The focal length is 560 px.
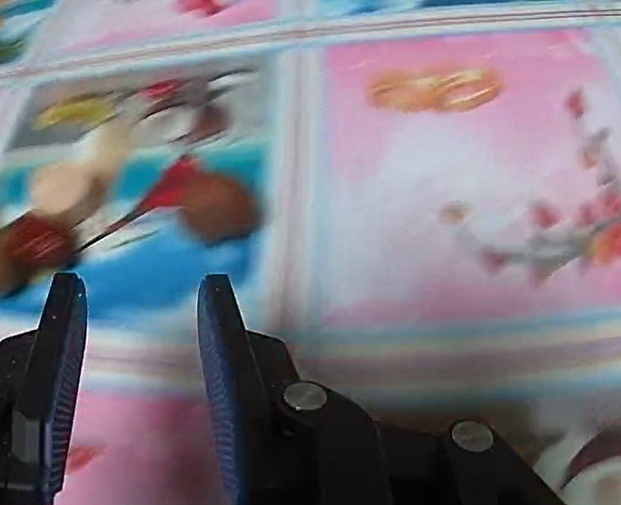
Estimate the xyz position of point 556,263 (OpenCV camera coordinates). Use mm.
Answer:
(78, 7, 165)

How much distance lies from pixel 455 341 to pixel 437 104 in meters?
0.092

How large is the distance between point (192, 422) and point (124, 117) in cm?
13.6

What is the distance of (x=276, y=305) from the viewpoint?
0.560 ft

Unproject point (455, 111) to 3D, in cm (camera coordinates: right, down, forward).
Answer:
(5.6, -4.9, 20.2)

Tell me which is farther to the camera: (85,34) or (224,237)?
(85,34)

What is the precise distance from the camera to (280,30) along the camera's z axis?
0.239 meters

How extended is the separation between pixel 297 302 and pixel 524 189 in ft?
0.278

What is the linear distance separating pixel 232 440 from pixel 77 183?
14.2cm

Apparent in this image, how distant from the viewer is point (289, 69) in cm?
22.4

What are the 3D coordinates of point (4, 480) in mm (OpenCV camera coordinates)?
(-38, 33, 64)

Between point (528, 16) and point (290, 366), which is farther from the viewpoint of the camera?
point (528, 16)

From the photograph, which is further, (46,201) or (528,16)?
(528,16)

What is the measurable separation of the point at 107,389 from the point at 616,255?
164mm

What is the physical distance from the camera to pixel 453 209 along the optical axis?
181 mm

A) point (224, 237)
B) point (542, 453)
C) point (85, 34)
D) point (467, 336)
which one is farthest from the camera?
point (85, 34)

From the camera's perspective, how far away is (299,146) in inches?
7.97

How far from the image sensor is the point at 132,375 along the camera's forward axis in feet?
0.531

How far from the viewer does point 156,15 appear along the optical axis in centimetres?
26.1

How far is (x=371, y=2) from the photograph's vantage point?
9.56 inches

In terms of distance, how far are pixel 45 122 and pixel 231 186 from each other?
0.112 m

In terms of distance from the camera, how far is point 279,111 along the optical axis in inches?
8.38

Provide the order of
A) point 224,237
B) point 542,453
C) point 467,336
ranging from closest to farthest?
point 542,453, point 467,336, point 224,237
